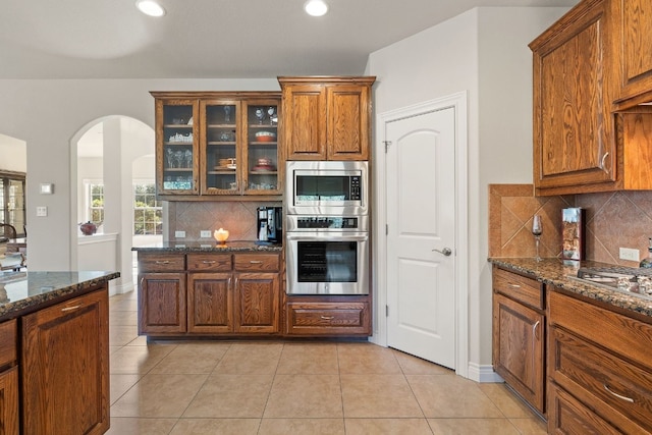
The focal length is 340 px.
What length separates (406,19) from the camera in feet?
8.64

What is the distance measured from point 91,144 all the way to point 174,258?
5779 mm

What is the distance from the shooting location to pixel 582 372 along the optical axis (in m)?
1.54

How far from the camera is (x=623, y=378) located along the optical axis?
1318 mm

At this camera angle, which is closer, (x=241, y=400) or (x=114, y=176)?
(x=241, y=400)

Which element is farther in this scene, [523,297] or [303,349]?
[303,349]

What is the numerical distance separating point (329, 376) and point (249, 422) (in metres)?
0.72

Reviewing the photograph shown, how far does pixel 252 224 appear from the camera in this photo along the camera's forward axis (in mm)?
3775

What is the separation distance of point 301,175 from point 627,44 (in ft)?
7.46

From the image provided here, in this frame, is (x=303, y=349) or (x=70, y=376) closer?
(x=70, y=376)

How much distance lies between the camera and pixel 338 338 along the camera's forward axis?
3223mm

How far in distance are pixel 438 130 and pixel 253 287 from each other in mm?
2093

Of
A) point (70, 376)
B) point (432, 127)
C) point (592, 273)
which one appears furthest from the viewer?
point (432, 127)

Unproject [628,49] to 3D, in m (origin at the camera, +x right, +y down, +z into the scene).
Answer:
(1.44, -0.80, 1.63)

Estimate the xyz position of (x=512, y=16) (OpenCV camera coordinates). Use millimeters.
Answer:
(1345, -1444, 2453)

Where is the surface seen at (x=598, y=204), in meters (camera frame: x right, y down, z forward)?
(1.81, -0.09, 2.27)

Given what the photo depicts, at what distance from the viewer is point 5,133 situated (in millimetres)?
3793

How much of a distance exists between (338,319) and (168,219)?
216cm

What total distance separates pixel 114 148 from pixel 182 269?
9.17ft

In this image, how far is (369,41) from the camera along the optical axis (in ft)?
9.71

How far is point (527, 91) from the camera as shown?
2453 millimetres

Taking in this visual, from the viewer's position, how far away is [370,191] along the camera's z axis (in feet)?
10.3

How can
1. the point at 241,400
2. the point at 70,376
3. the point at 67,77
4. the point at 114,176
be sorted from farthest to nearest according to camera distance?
the point at 114,176, the point at 67,77, the point at 241,400, the point at 70,376
